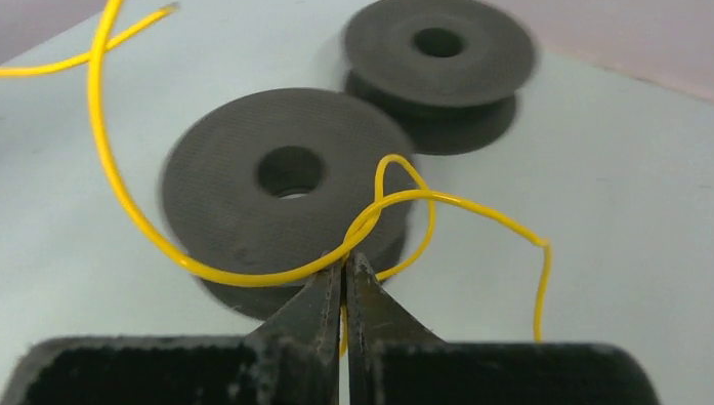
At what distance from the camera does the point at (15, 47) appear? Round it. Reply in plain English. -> In camera coordinates, the point at (15, 47) has a depth of 59 cm.
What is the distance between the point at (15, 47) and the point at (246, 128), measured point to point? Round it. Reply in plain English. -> The distance separating the point at (15, 47) and the point at (246, 128) is roughly 46 cm.
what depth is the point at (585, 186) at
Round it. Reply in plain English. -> The scene depth at the point at (585, 186) is 43 cm.
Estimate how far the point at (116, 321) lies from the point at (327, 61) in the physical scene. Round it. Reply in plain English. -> distance from the point at (327, 61) to the point at (116, 321) is roughly 37 cm
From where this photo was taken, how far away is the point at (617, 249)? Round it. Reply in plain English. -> The camera is separated from the point at (617, 249) by 38 cm.
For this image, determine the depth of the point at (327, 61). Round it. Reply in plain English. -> In this image, the depth of the point at (327, 61) is roughly 54 cm.
